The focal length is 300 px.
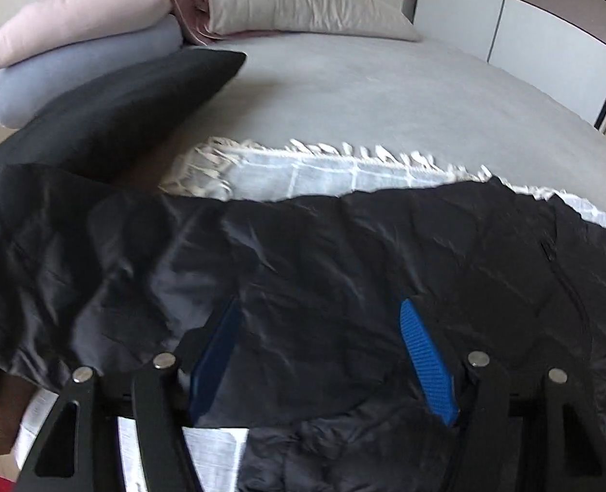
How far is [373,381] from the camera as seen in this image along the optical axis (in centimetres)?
16.8

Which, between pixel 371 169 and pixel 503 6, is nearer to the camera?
pixel 371 169

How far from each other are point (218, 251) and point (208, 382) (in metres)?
0.14

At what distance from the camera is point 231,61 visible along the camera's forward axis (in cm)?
40.8

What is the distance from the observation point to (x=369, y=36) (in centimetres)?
95.3

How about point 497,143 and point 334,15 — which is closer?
point 497,143

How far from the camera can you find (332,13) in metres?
0.83

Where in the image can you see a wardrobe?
(548, 4)

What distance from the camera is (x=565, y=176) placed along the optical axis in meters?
0.42

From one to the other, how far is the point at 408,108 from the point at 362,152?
0.22 m

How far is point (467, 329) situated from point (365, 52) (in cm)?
87.0

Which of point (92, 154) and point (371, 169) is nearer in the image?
point (92, 154)

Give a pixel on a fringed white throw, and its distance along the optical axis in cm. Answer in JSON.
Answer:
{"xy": [311, 174], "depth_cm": 34.8}

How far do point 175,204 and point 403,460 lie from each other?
0.816 feet

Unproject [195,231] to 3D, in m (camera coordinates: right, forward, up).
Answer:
(-0.082, 0.217, 0.011)

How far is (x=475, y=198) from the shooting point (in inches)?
11.74

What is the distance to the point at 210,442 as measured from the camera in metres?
0.16

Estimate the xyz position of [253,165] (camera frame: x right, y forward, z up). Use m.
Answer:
(-0.061, 0.353, 0.098)

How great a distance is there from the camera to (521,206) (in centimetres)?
30.2
